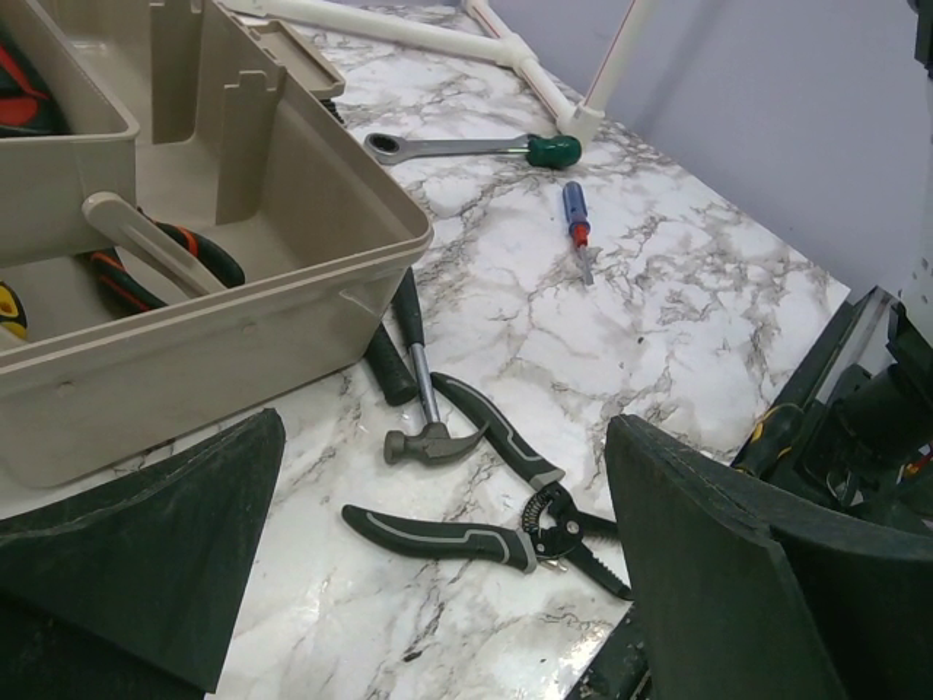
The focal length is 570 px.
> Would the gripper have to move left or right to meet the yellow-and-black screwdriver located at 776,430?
My answer: right.
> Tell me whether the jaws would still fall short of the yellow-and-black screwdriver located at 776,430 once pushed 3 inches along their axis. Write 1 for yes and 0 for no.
1
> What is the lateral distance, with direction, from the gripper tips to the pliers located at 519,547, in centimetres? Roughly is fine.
3 centimetres to the right to line up with the pliers located at 519,547.
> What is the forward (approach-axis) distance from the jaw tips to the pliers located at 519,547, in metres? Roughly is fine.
0.04 metres forward.
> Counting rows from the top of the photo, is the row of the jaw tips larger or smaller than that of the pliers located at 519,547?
The row number is smaller for the jaw tips.
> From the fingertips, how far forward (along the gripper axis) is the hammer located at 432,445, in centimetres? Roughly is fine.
The hammer located at 432,445 is 9 centimetres ahead.
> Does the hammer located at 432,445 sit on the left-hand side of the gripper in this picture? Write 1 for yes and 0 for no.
1
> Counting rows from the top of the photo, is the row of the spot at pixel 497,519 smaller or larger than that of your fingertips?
The row number is larger for the spot at pixel 497,519.
